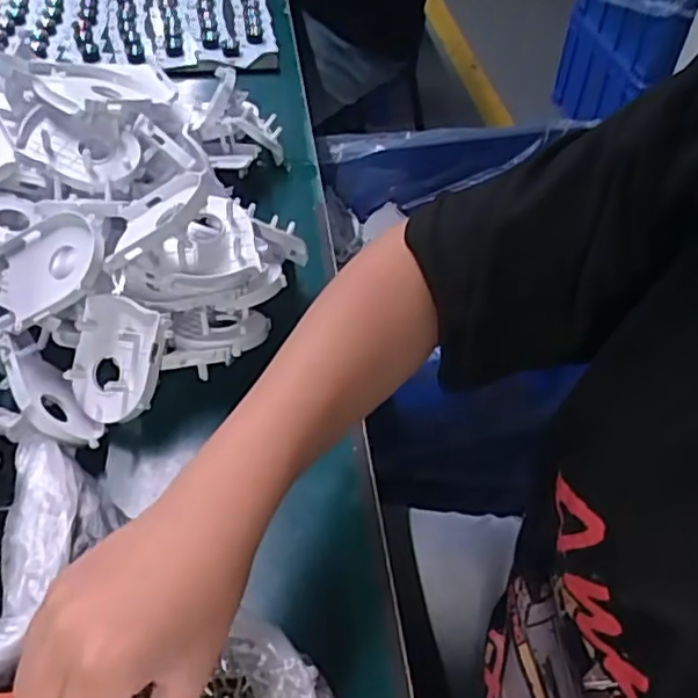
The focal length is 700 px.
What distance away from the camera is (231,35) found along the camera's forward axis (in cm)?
82.3

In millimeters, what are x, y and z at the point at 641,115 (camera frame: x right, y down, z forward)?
(121, -97, 291)

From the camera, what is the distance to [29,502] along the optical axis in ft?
1.240

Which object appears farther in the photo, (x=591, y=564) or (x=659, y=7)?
(x=659, y=7)

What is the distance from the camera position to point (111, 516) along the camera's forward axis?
39.4 cm

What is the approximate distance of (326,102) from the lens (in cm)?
126.9

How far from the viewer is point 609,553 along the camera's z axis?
0.287 meters

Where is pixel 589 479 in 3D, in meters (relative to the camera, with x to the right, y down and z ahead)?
(0.104, 0.057, 0.304)

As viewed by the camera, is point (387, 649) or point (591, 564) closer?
point (591, 564)

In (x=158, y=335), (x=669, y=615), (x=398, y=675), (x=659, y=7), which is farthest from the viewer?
(x=659, y=7)

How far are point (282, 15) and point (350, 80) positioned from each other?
14.55 inches

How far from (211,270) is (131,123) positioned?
0.166m

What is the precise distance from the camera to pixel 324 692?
0.318 meters

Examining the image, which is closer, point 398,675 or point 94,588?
point 94,588

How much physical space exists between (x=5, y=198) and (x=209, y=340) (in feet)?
0.620

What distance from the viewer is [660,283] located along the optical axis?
28.5cm

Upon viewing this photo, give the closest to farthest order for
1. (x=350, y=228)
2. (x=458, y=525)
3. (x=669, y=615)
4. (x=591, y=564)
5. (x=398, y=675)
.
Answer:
(x=669, y=615), (x=591, y=564), (x=398, y=675), (x=458, y=525), (x=350, y=228)

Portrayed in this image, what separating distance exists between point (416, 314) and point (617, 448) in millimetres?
130

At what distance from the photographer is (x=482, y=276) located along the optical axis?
0.355 m

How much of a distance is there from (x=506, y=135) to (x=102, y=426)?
72.4cm

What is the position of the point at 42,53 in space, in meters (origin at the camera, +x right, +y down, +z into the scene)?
(-0.355, -0.342, 0.812)

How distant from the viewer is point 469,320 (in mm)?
371

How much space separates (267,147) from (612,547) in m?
0.511
